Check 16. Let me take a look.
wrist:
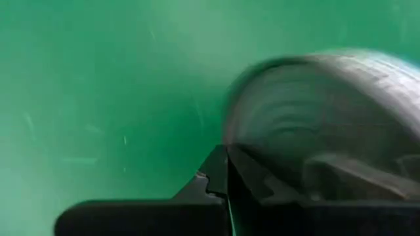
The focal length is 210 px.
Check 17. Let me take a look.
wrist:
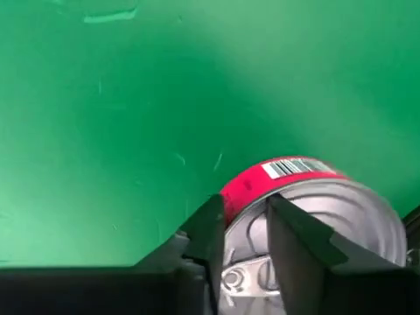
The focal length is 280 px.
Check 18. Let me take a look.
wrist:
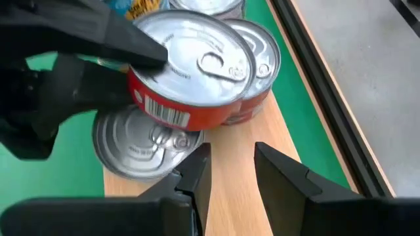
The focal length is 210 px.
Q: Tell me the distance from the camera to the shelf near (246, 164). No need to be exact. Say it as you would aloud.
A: Two hundred twenty-one millimetres
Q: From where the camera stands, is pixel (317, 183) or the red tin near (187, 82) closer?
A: Pixel (317, 183)
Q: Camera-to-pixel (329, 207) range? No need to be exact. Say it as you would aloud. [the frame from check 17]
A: One hundred millimetres
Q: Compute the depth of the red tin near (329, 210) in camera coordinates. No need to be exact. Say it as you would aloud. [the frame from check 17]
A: One hundred millimetres
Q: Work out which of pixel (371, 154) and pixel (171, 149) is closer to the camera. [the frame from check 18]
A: Pixel (171, 149)
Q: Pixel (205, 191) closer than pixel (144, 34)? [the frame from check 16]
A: Yes
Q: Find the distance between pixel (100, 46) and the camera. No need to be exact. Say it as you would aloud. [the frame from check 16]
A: One hundred twenty-one millimetres
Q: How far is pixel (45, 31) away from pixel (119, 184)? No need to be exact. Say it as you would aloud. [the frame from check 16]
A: Ninety-six millimetres
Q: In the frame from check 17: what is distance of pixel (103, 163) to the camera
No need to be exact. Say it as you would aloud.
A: One hundred thirty-one millimetres
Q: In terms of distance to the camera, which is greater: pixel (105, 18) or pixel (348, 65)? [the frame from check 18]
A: Pixel (348, 65)
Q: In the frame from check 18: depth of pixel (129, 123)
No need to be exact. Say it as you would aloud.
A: One hundred seventy millimetres
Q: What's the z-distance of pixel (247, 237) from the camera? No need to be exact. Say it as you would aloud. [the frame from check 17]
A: One hundred three millimetres
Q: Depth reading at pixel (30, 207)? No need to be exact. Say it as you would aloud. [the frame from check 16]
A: One hundred twenty-six millimetres
